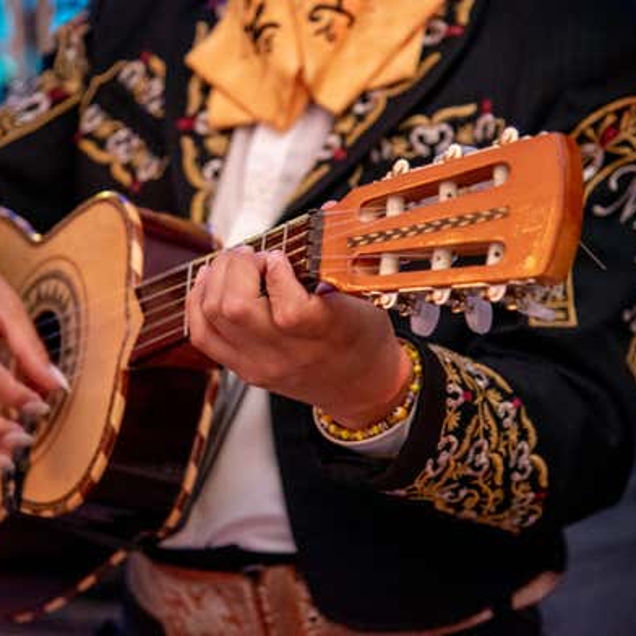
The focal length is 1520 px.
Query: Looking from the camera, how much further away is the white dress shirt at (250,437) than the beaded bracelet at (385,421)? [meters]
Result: My estimate is 0.2 m.
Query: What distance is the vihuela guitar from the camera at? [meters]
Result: The camera is 1.2 m from the vihuela guitar.
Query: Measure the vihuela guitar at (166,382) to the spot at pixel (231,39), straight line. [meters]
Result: Around 0.3 m, point to point.
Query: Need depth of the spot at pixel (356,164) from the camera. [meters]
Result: Estimated at 1.3 m.
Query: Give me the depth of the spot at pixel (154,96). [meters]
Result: Estimated at 1.5 m.
